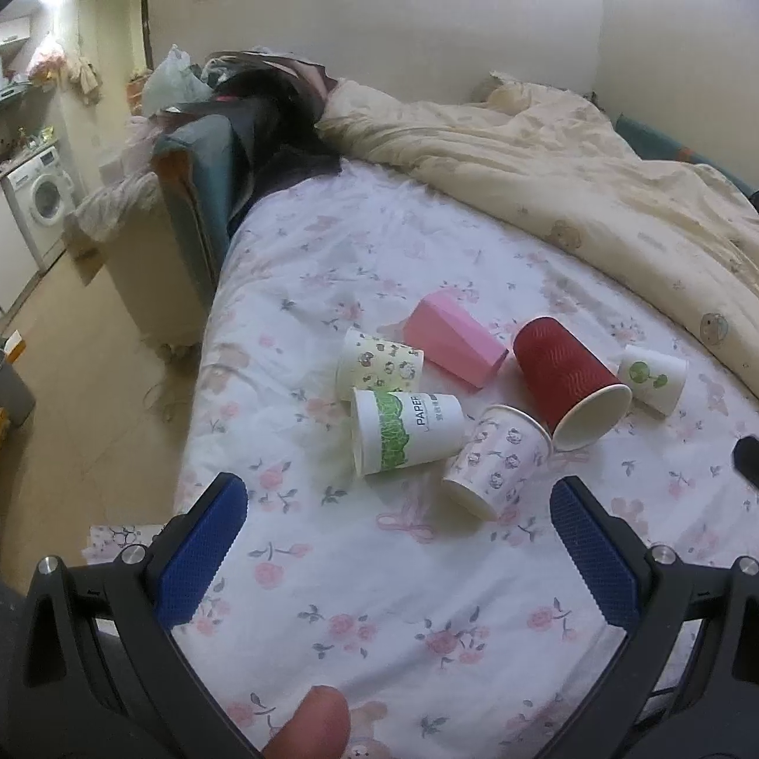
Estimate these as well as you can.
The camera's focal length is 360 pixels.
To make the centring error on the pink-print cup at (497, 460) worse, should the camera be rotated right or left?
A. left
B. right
A
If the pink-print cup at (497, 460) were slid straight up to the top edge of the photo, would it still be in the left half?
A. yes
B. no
B
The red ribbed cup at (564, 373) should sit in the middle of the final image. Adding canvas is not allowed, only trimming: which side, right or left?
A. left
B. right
A
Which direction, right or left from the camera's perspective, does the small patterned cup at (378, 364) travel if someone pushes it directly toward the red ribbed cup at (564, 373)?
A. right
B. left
A
